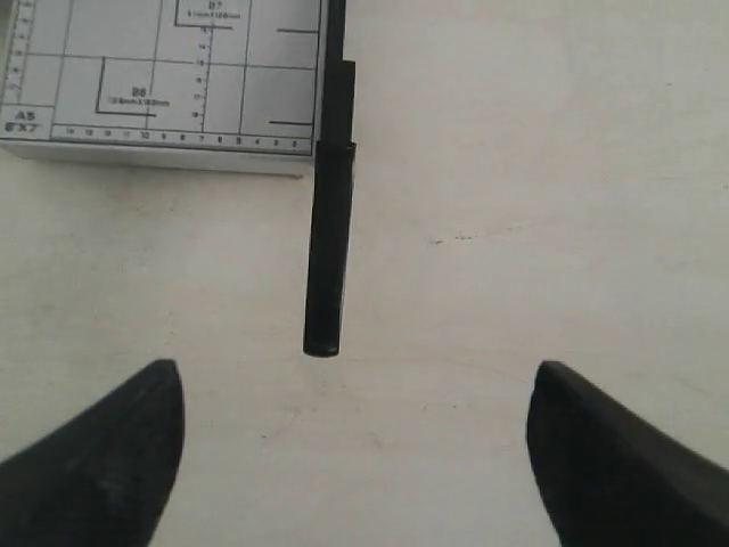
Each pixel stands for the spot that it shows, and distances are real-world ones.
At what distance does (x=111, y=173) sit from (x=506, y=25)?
26.7 cm

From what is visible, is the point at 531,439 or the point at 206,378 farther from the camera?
the point at 206,378

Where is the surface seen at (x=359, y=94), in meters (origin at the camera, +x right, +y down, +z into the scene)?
(0.000, -0.094, 0.359)

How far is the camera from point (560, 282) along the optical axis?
0.341m

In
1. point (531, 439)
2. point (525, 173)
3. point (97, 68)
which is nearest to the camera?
point (531, 439)

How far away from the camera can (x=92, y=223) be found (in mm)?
342

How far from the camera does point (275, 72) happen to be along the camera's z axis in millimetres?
320

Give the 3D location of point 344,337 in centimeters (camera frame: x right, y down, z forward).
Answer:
(-0.8, 5.7, 33.4)

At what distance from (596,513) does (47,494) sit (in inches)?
3.20

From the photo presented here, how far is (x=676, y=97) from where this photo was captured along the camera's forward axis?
360 mm

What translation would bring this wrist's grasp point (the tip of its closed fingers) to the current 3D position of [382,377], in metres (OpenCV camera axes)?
(0.014, 0.046, 0.211)

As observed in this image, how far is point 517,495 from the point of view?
1.063 ft

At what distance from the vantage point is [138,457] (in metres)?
0.096

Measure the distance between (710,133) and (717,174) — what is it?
0.027 metres

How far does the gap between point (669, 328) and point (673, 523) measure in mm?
304

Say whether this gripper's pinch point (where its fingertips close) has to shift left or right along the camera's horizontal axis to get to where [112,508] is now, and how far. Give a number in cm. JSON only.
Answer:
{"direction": "left", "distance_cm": 3.8}

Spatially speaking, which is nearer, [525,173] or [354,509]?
[354,509]

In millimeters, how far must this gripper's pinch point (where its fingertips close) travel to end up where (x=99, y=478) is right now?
53

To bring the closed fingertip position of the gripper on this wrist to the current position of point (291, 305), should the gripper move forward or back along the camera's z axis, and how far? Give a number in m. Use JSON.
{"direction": "forward", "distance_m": 0.216}

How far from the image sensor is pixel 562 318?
13.30 inches

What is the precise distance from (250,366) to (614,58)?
0.299 meters

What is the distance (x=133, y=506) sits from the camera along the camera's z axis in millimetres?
96

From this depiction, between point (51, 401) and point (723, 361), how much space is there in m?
0.392

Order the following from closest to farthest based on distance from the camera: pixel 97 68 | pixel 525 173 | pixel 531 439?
pixel 531 439
pixel 97 68
pixel 525 173

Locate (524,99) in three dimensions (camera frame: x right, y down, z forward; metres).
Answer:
(0.105, -0.090, 0.359)

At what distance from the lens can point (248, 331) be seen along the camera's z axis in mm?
334
